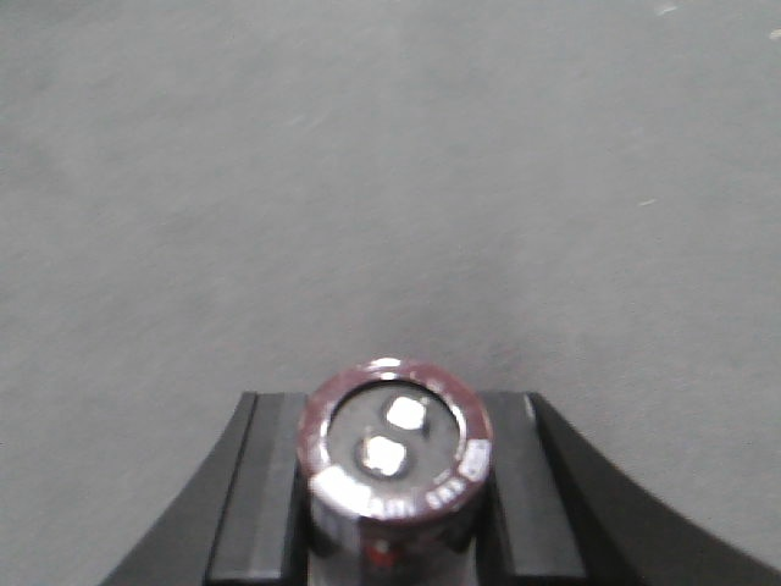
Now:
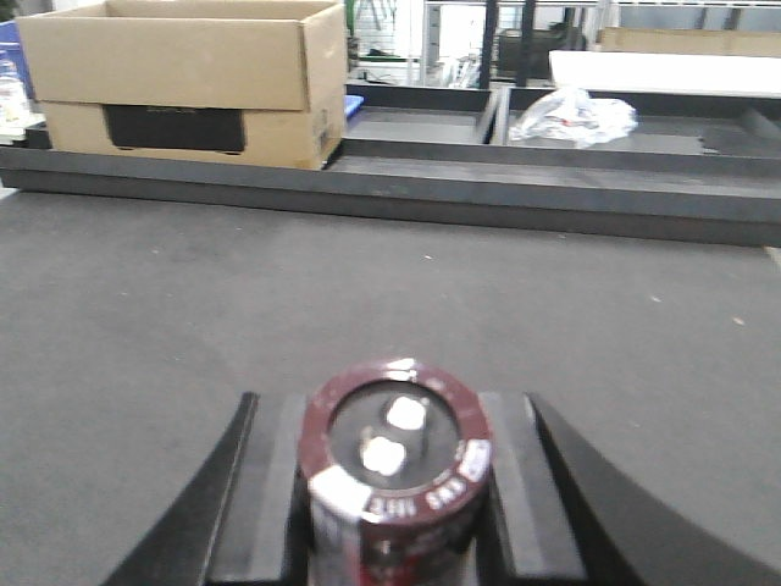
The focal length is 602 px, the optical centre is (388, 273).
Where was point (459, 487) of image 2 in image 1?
moved
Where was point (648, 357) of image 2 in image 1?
[673, 115]
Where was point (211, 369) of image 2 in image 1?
[57, 175]
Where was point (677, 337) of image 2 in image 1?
[712, 83]
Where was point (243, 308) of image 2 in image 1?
[99, 76]
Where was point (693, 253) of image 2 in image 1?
out of view
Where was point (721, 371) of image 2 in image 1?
[770, 130]
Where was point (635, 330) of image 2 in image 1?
[655, 76]
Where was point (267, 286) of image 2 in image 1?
[134, 39]
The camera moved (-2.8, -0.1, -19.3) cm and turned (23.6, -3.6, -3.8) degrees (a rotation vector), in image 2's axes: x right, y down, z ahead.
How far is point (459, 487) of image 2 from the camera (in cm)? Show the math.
Match in image 1: it moved, so can't triangulate
Depth by eye ≈ 8.9 cm
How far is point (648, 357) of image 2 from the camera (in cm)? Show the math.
Match in image 1: (673, 115)
Lens distortion: small
Without the rotation = (673, 115) rotated by (-23.6, 3.6, 3.8) degrees = (718, 387)
Parallax in x = 718 - 648 = 70 px
Pixels from centre = 718 - 388 = 330 px
Depth = (focal length * move right - pixels from centre * move ahead) / parallax = (602 * (-2.8) - 330 * (-19.3)) / 70 = (-1685.6 - (-6369)) / 70 = 4683.4 / 70 = 66.9 cm
